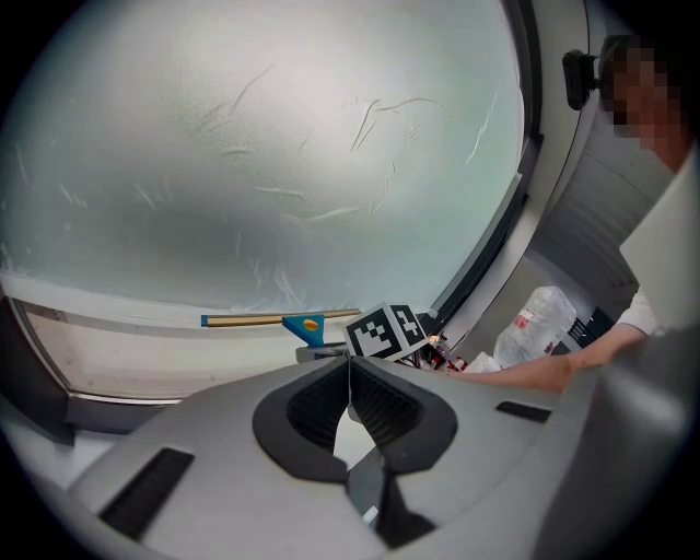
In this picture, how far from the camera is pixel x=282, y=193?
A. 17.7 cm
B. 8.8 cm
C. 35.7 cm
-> A
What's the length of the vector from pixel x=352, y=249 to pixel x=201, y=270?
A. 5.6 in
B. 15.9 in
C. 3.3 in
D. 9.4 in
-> D
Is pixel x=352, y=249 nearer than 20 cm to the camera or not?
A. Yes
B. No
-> B
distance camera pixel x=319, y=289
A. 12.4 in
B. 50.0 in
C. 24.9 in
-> A
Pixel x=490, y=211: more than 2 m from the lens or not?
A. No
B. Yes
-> A
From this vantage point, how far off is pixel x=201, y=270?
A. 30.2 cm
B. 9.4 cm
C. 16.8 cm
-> C
